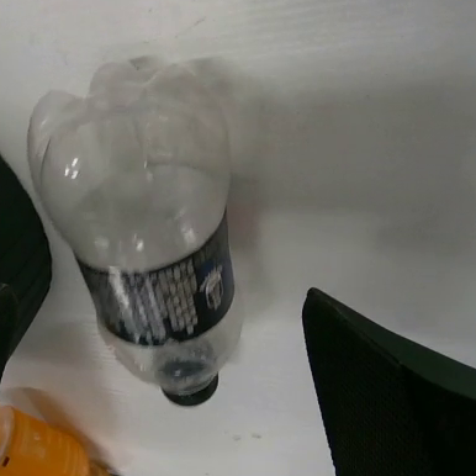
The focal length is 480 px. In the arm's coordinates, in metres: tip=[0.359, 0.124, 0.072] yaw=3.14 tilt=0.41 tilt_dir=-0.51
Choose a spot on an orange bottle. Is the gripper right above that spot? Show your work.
Orange bottle: at (35, 470)
Going straight down, the gripper lands at: (165, 282)
Offset right in the picture ≈ -0.110 m
Offset up in the picture ≈ -0.237 m
Picture right, in the arm's axes = (cos(yaw), sin(yaw)) = (cos(3.14), sin(3.14)) = (-1.000, 0.002)
Picture up, in the arm's axes = (-sin(yaw), cos(yaw)) = (-0.002, -1.000)
Move = offset right * picture right + offset up * picture up = -0.110 * (-1.000, 0.002) + (-0.237) * (-0.002, -1.000) = (0.110, 0.237) m
New position = tip + move = (0.359, 0.124) + (0.110, 0.237) = (0.469, 0.361) m
Distance to move = sqrt(0.110^2 + 0.237^2) = 0.261 m
Lined up (within 0.02 m)? 0.261 >= 0.02, so no
